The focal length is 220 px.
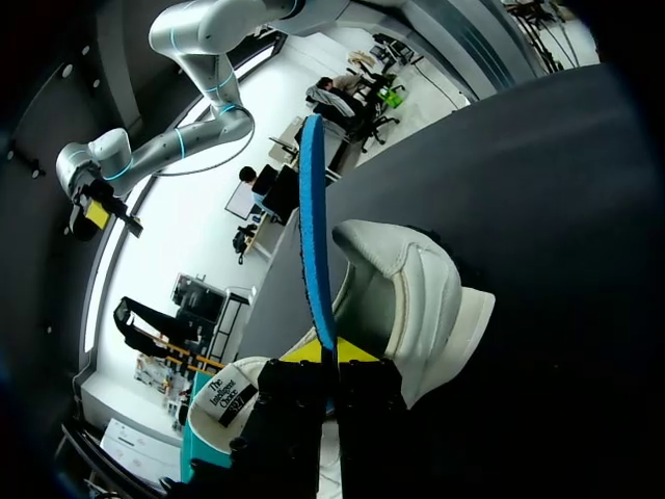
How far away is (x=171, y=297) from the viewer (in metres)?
2.121

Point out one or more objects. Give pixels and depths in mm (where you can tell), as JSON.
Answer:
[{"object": "shoe", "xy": [421, 301], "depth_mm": 100}, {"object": "insole", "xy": [314, 239]}]

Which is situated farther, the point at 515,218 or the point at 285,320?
the point at 285,320

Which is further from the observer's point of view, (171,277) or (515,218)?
(171,277)

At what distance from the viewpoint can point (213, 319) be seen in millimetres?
2237

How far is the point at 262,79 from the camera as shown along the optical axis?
298.2 centimetres

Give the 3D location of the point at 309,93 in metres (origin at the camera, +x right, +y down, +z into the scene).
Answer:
(-0.243, -1.832, 1.986)

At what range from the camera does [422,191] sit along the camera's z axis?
26.6 centimetres

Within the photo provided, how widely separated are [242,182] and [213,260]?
1.139m

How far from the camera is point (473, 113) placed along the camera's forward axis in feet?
0.730

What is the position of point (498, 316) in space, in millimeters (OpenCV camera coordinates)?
(124, 46, 123)

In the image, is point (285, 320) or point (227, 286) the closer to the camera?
point (285, 320)

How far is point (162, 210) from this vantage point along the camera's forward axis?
2.315 metres

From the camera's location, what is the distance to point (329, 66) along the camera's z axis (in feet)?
10.544

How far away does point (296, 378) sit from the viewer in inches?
2.96

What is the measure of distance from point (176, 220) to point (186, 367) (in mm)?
1891

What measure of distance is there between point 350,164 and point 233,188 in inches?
68.61

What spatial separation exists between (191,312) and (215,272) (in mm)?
657
